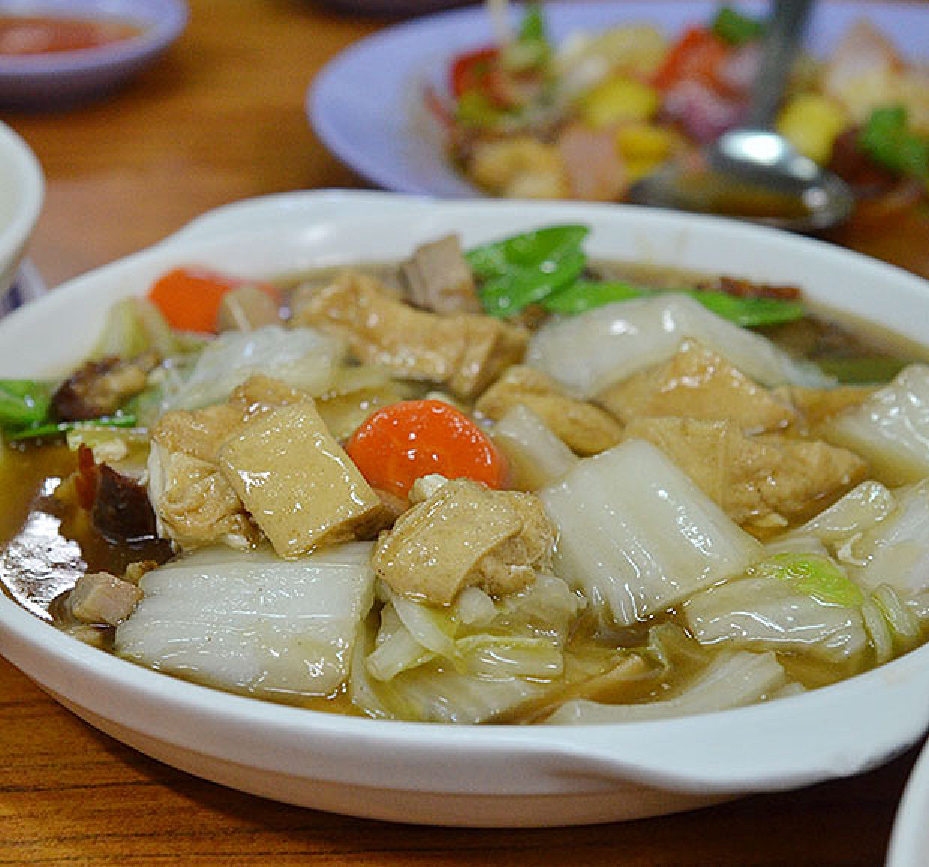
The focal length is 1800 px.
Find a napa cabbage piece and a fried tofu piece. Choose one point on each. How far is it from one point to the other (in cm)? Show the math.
Napa cabbage piece: at (652, 345), depth: about 38.9 cm
Fried tofu piece: at (754, 467), depth: about 35.4 cm
Offset in the image plane: about 3.1 cm
Depth offset = 38.9 - 35.4 = 3.5 cm
Straight-line distance = sqrt(offset in the image plane^2 + depth offset^2) = sqrt(3.1^2 + 3.5^2) = 4.7 cm
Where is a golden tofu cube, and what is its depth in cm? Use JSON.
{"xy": [298, 481], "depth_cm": 32.7}
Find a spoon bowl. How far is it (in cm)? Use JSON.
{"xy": [752, 184], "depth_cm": 56.0}
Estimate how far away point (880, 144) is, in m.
0.567
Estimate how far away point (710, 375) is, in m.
0.374
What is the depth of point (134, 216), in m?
0.547
